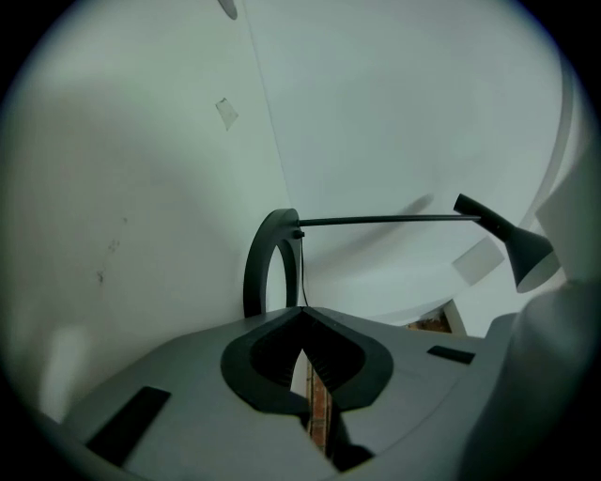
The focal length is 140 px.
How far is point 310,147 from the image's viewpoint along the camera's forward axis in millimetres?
206

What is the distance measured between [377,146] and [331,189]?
0.368 feet

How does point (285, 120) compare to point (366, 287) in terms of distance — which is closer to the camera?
point (285, 120)

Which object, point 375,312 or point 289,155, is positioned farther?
point 375,312

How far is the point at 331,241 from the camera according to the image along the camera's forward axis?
348 millimetres

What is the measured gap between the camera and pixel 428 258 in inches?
16.20

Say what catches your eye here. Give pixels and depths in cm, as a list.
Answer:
- stem [385,220]: 18.8 cm

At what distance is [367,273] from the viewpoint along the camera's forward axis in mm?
445

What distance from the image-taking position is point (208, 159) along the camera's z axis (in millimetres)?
65

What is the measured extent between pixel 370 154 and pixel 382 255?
28.9cm

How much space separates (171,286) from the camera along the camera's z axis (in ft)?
0.139

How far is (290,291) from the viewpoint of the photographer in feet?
0.616

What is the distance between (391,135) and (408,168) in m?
0.078

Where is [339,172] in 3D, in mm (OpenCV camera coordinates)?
(71, -120, 234)

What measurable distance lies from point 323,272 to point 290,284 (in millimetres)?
267

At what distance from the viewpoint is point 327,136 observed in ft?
0.633

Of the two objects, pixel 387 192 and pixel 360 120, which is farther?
pixel 387 192

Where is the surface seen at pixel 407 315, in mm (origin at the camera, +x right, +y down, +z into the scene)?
(393, 278, 411)
